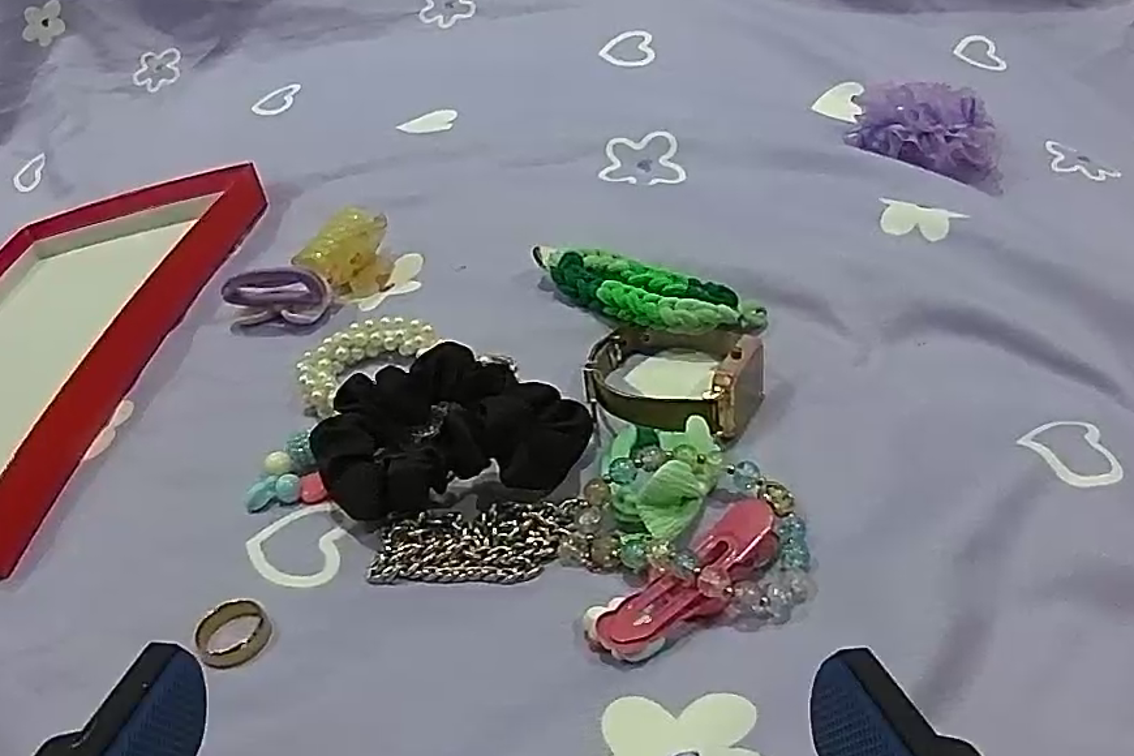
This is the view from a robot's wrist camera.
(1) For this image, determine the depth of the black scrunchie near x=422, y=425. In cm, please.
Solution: Its depth is about 26.1 cm.
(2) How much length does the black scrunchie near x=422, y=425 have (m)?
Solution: Maybe 0.086 m.
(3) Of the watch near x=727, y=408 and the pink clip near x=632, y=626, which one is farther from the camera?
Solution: The watch, by depth.
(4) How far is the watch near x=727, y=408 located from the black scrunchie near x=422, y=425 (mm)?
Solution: Looks like 97 mm.
